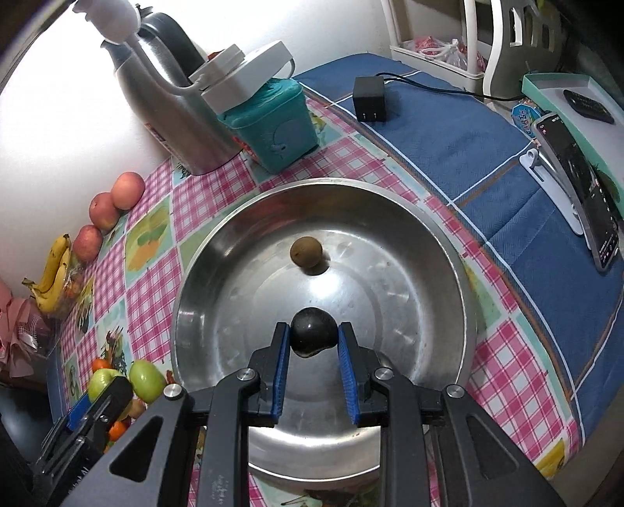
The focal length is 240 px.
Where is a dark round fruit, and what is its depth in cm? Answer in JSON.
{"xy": [313, 336], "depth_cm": 11.2}
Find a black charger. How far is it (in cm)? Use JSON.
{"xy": [370, 100], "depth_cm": 21.2}
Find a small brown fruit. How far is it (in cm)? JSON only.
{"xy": [306, 252], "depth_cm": 17.9}
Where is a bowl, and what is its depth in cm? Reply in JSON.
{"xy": [440, 257], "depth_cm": 14.0}
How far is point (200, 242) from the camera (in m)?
0.247
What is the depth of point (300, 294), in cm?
19.2
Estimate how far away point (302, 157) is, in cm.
25.2
